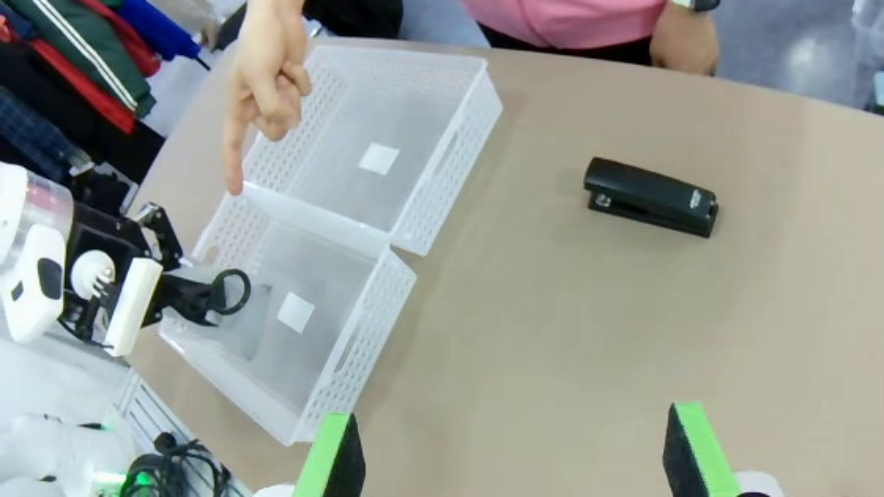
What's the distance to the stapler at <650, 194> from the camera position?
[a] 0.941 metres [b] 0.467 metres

[b]

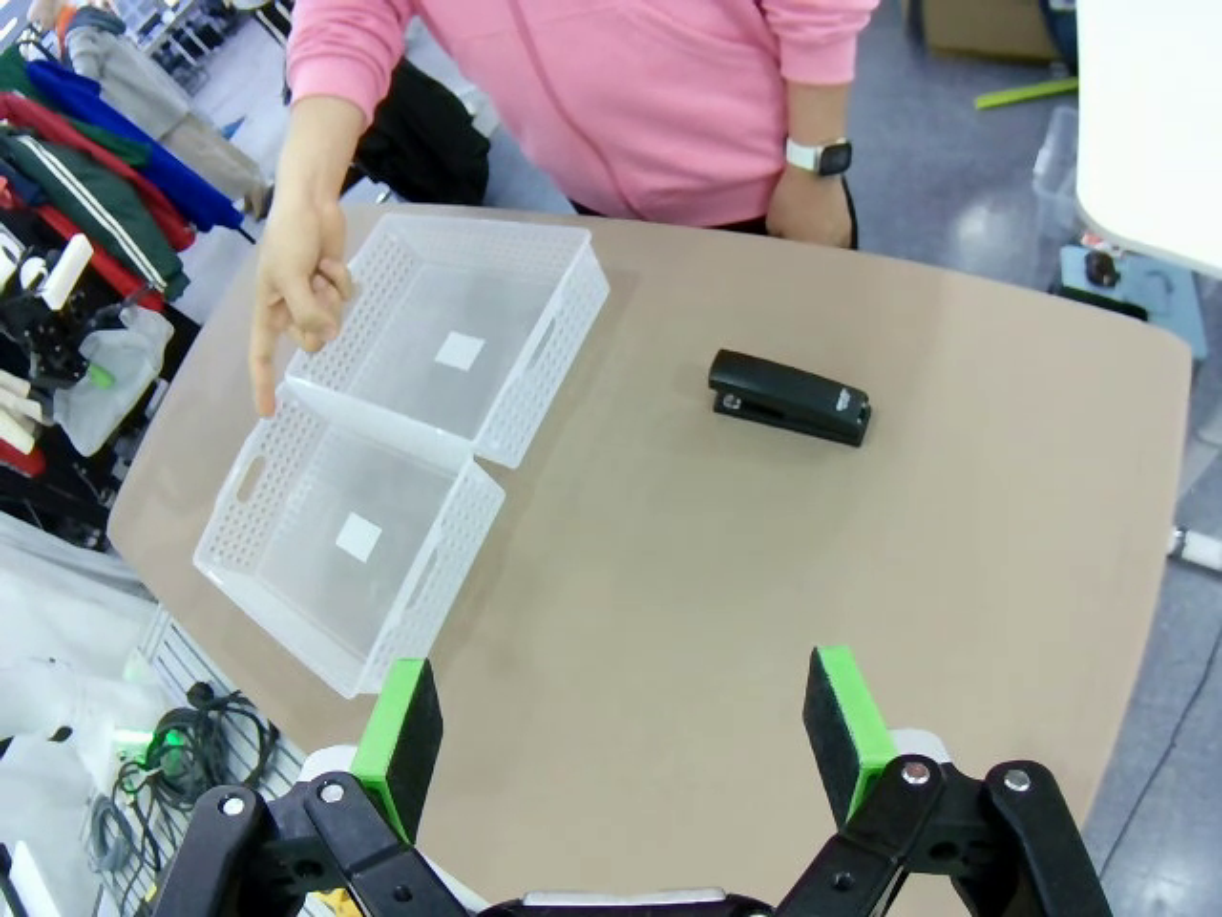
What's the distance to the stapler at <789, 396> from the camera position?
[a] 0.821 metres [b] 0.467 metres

[b]

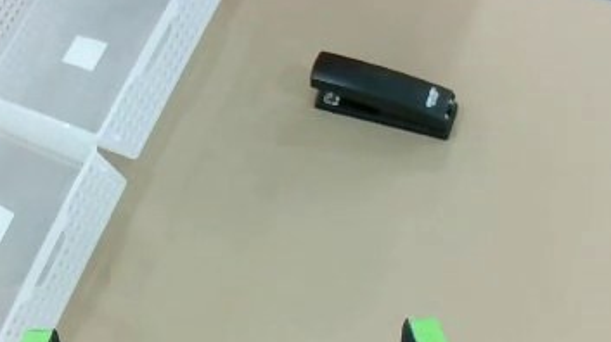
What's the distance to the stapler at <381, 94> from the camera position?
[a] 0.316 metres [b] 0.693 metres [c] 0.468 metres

[c]

